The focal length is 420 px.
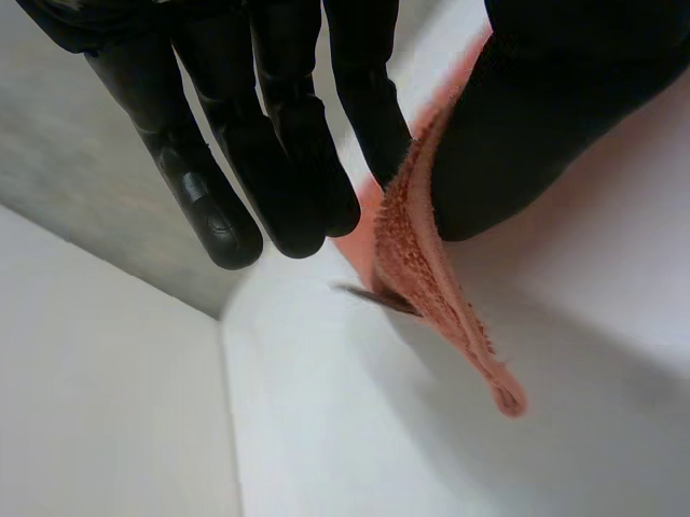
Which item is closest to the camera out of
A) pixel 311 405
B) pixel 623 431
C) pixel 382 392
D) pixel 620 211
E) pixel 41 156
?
pixel 623 431

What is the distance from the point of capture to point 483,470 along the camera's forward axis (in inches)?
7.72

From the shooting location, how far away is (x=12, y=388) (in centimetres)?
32.2

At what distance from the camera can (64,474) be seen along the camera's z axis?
28.7 centimetres

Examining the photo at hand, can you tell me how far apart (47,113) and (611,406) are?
2.205ft

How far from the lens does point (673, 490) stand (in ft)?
0.465

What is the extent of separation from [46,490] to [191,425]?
5.83 inches

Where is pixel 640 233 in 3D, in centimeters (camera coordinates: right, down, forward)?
(13.9, -1.4, 19.8)

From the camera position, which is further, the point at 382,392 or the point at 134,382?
the point at 134,382

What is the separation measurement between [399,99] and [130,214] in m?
0.419

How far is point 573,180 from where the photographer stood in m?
0.245

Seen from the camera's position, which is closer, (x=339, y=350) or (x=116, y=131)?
(x=339, y=350)

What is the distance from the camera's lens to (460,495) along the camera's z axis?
7.83 inches

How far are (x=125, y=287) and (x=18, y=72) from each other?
296mm

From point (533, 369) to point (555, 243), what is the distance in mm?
72

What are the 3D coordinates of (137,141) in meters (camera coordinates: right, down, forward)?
(-0.292, -0.169, 0.589)

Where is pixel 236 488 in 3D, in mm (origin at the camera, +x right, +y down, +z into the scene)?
(-96, 199, 369)

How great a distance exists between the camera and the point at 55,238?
1.870 ft

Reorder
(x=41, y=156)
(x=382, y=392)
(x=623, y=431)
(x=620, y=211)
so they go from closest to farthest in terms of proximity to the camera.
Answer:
(x=623, y=431) → (x=620, y=211) → (x=382, y=392) → (x=41, y=156)

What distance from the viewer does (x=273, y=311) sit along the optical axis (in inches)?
20.15

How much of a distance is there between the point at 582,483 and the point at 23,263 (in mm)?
557

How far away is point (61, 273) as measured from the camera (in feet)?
1.664

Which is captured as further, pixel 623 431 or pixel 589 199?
pixel 589 199
